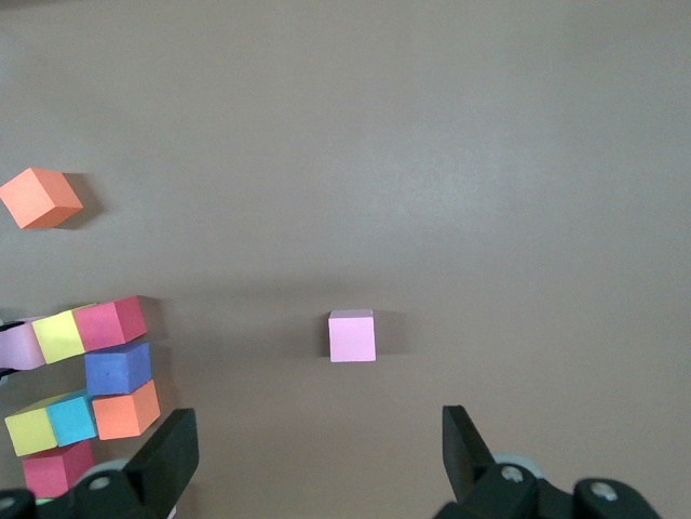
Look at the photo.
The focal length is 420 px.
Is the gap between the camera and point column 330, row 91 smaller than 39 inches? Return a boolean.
true

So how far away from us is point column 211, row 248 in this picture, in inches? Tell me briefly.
Seen from the camera, point column 211, row 248 lies at a depth of 24.3 inches.

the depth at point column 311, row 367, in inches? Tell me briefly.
In this image, the depth of point column 311, row 367 is roughly 24.6 inches.

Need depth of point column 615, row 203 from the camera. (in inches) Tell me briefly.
Along the camera's viewing axis, point column 615, row 203 is 22.8 inches out.

